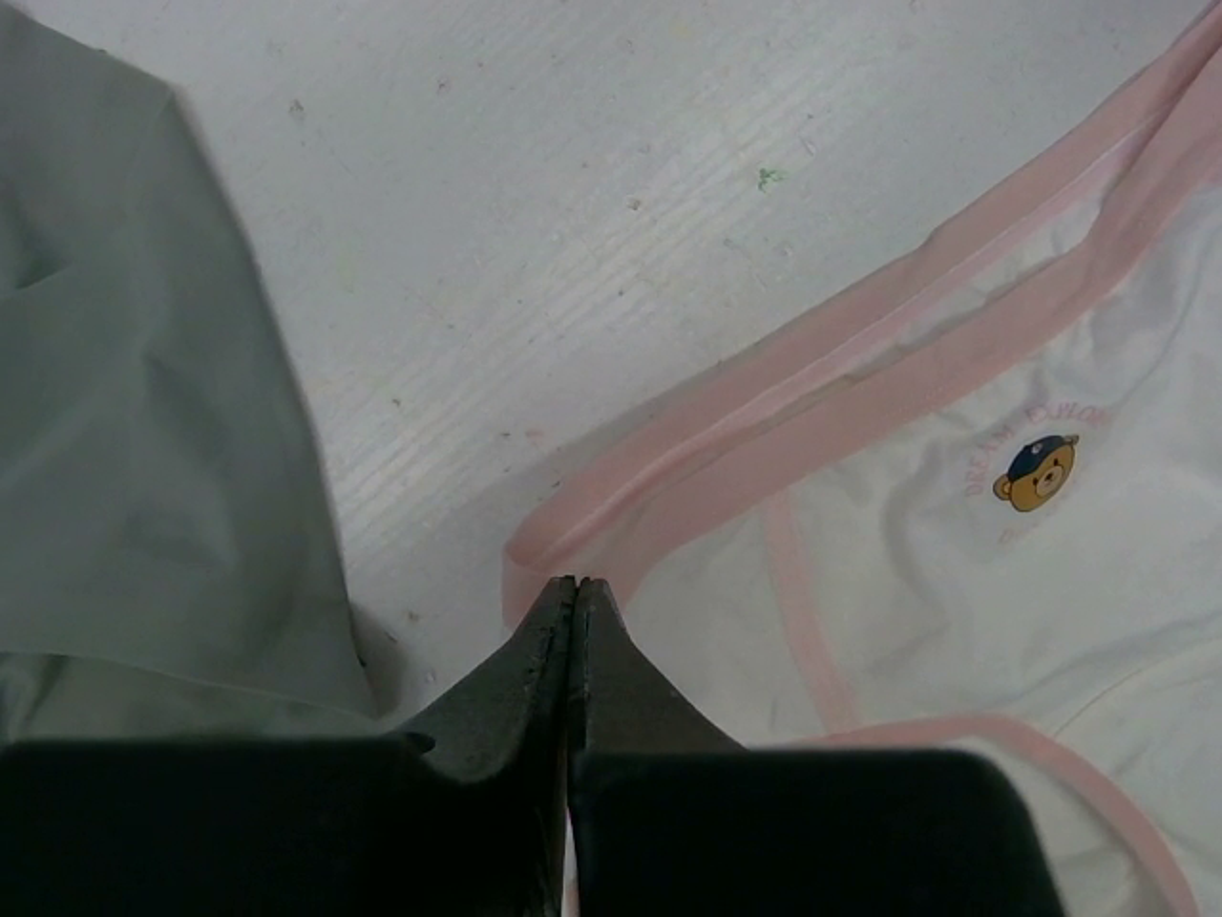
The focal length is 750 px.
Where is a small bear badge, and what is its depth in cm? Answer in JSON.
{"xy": [1041, 469], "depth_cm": 19.2}
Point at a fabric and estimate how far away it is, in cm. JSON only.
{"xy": [930, 524], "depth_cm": 19.3}
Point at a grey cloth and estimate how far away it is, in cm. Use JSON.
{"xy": [176, 600], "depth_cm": 16.3}
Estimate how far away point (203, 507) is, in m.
0.17
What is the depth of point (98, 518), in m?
0.16
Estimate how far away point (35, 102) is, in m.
0.17
